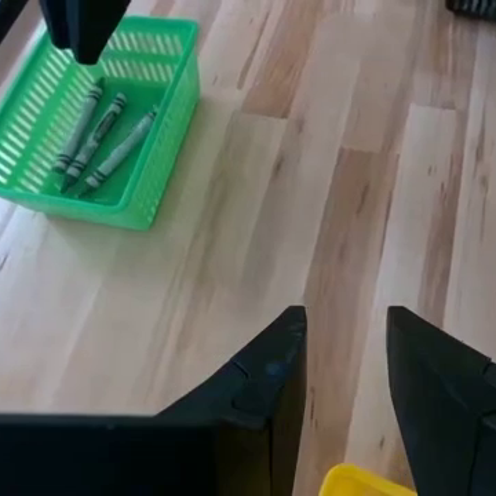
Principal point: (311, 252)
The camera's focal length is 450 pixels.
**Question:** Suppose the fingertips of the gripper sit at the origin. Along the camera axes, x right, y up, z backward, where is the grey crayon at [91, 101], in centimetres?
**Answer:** (-18.2, 13.7, -23.9)

